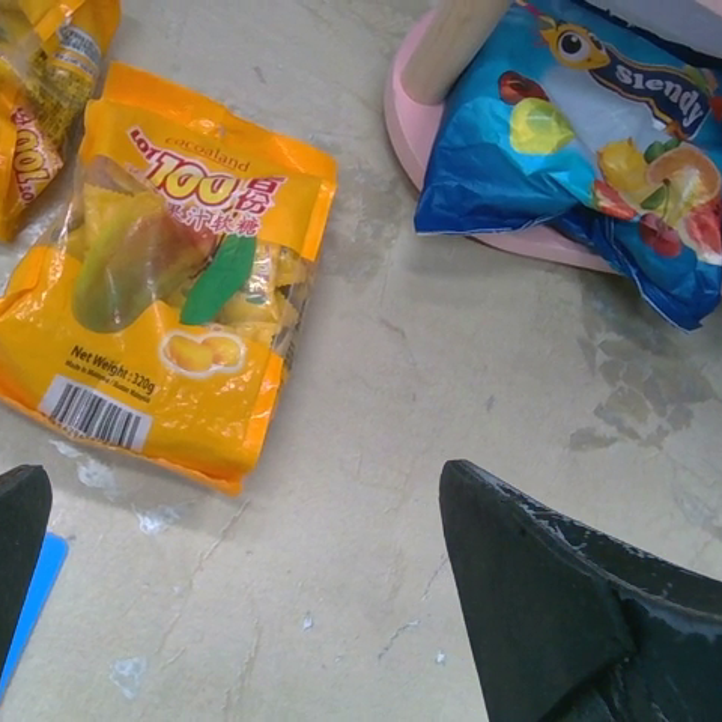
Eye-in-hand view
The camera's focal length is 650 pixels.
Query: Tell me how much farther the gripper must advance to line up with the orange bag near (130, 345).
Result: about 10.3cm
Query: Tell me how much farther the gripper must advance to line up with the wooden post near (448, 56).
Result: about 26.9cm
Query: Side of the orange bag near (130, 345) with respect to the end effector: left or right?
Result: left
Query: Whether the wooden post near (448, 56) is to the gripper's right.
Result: yep
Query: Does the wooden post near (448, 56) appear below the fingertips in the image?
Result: nope
